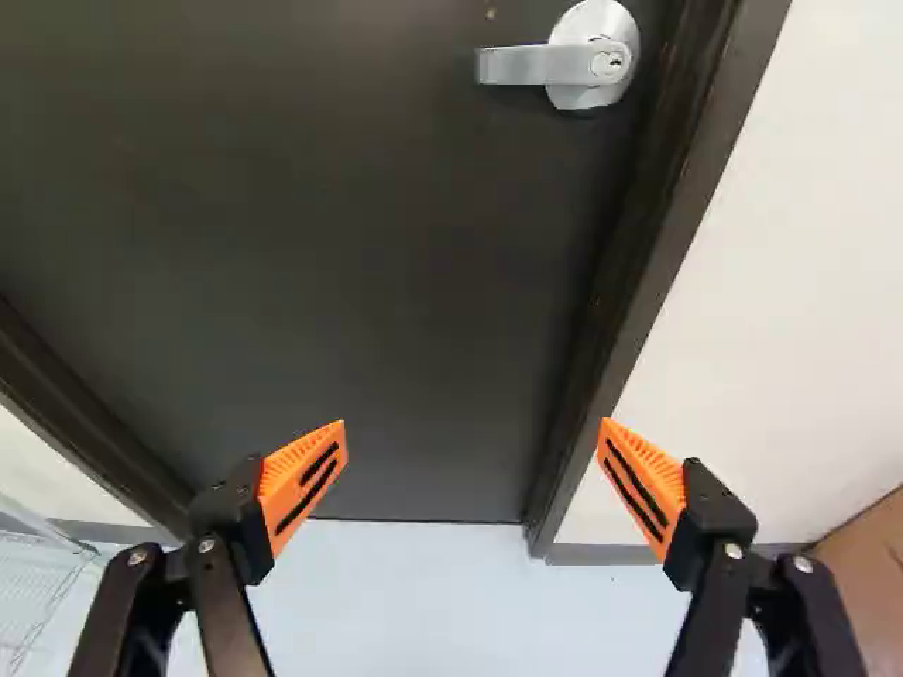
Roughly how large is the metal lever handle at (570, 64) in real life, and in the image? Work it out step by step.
Physical span ≈ 12.9 cm
Edges: (477, 72), (631, 59)
Span in pixels = √((631 - 477)² + (72 - 59)²) = 155 px
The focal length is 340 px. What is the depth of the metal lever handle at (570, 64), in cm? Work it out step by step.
Distance = focal length × physical span / span in pixels = 340 × 12.9 / 155 = 28.3 cm
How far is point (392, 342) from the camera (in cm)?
52.1
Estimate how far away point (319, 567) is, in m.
0.854
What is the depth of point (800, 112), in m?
0.273
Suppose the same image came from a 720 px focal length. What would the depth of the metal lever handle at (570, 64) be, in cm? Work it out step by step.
Distance = focal length × physical span / span in pixels = 720 × 12.9 / 155 = 59.9 cm
